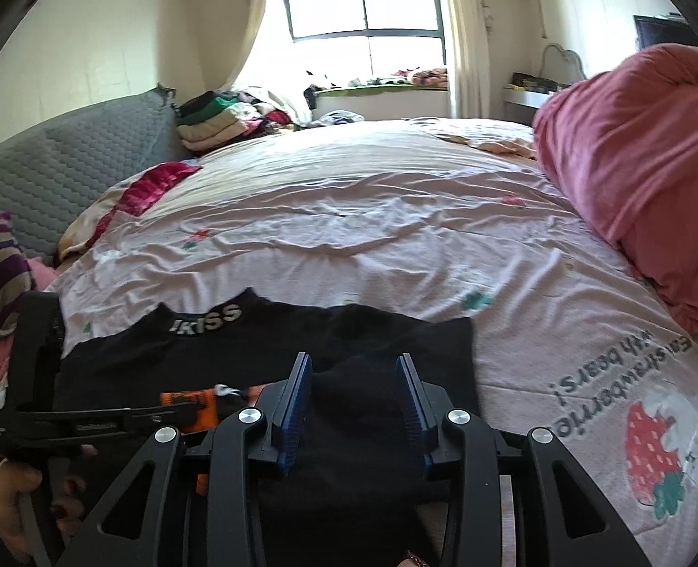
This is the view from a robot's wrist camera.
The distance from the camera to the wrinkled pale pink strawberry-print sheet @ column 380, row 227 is 16.6 in.
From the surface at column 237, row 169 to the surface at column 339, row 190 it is 24.3 in.
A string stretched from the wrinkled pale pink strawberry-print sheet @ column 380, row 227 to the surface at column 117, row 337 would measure 16.3 in.
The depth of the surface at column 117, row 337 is 11.4 in.
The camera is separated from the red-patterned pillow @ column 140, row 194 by 31.4 in.
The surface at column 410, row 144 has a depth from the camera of 34.8 in.
